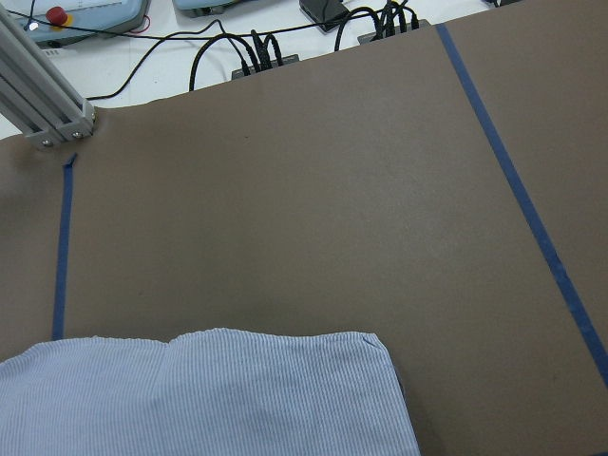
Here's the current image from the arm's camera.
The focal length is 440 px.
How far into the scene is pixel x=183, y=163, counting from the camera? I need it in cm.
42.4
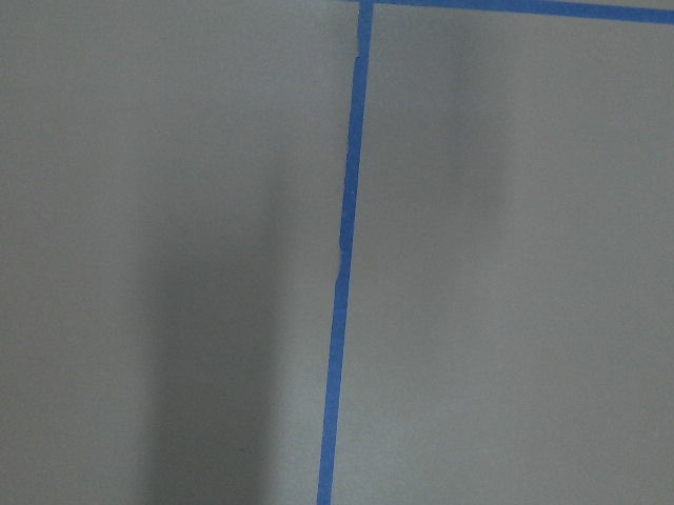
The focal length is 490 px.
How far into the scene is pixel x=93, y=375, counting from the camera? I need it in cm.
35.1
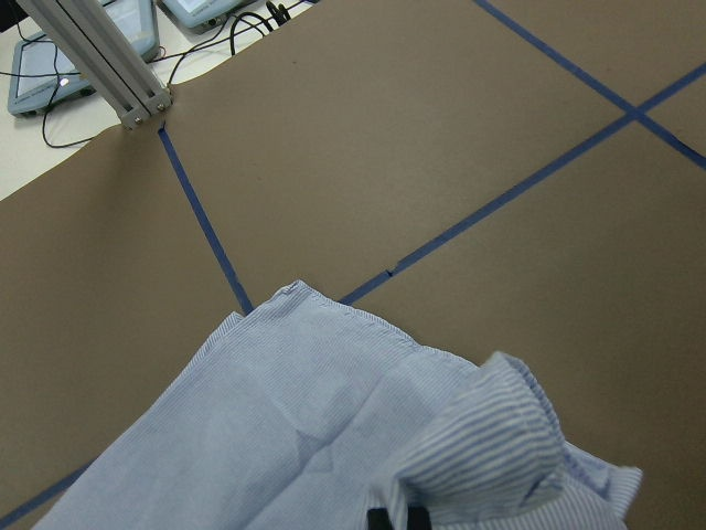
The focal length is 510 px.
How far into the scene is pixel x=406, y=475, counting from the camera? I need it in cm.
15.8
